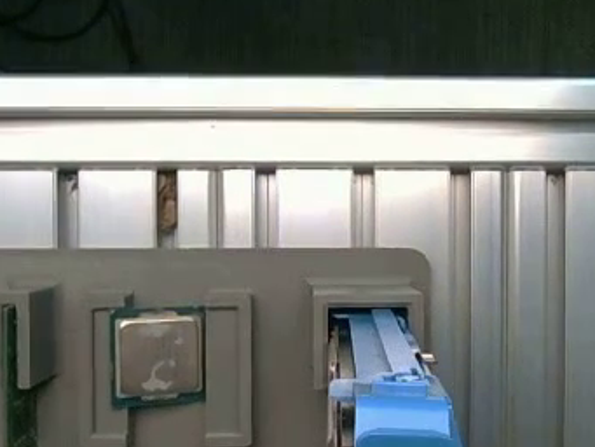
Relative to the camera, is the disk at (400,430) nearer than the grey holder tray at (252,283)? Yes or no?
yes

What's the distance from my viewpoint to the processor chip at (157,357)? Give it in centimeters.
26.5 centimeters, roughly.

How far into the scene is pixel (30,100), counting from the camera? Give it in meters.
Maybe 0.284 meters.

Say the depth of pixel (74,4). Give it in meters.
Roughly 1.119 meters.

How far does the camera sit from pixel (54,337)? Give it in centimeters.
Approximately 27.3 centimeters.

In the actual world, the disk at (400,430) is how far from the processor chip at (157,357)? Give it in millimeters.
I get 168 millimeters.

